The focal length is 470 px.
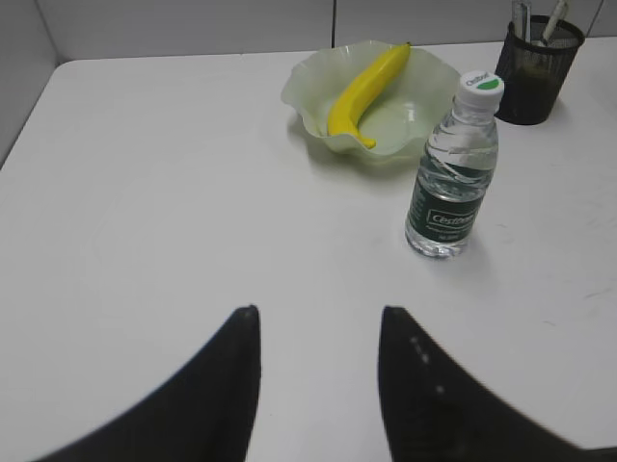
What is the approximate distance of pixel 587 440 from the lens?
0.335 meters

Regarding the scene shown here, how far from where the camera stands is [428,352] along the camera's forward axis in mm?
93

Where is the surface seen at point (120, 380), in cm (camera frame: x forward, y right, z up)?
(36.8, -14.5, -12.9)

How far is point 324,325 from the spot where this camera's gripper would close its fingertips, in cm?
28.5

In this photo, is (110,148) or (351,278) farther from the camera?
(110,148)

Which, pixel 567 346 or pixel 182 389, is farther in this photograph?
pixel 567 346

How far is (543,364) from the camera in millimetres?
374

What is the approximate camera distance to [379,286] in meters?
0.425

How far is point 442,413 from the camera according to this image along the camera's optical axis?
7.3 cm

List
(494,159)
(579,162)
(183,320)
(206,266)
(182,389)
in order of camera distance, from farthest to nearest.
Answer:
(579,162) → (206,266) → (183,320) → (494,159) → (182,389)

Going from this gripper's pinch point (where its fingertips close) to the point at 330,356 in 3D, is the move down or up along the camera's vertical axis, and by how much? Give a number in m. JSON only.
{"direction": "down", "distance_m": 0.083}

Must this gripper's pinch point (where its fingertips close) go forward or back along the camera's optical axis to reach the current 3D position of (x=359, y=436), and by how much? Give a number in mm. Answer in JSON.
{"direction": "forward", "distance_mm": 218}

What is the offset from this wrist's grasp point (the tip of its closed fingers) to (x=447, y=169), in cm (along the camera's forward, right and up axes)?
(24.5, 10.5, 6.5)

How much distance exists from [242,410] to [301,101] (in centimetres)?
50.2

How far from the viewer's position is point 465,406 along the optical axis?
0.075 metres

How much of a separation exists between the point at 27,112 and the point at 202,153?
0.245 meters

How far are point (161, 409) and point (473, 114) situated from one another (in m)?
0.317

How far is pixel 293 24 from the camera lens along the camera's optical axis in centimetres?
68.5

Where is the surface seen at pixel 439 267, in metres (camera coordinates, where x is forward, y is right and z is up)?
(0.438, 0.120, -0.050)

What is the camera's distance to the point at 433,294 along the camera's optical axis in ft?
1.375

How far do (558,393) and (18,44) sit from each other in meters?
0.688

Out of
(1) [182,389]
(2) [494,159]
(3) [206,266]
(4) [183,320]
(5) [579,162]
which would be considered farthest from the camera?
(5) [579,162]

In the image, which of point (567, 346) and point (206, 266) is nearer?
point (567, 346)

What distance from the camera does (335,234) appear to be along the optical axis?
0.467 metres

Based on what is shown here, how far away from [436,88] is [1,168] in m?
0.515

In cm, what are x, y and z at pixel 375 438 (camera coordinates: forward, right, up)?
(33.7, 4.7, -16.0)

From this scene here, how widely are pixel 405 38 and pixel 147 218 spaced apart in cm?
46.9
